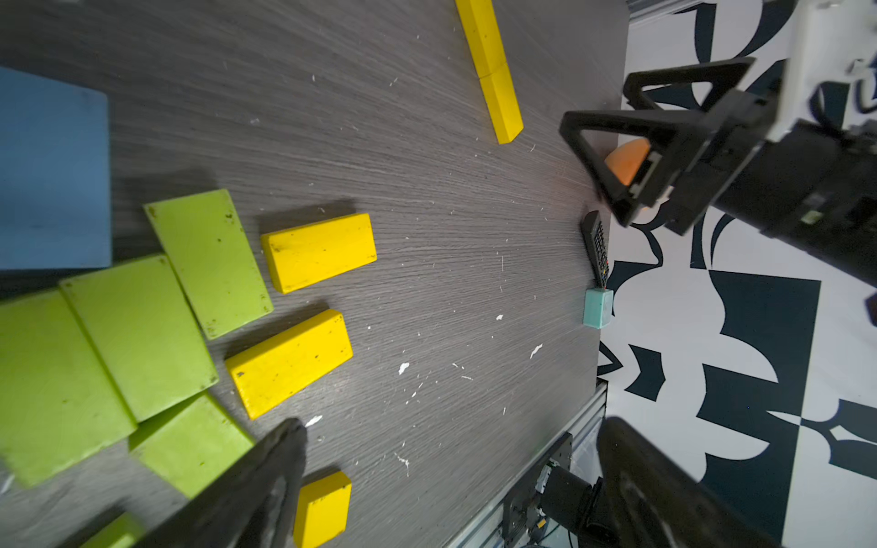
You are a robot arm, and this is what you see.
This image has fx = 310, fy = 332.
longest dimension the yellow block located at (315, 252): around 61 millimeters
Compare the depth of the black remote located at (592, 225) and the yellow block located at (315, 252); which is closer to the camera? the yellow block
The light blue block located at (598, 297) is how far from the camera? around 529 millimeters
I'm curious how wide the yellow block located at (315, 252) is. around 30 millimeters
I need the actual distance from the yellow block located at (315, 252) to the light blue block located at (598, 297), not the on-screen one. around 494 millimeters
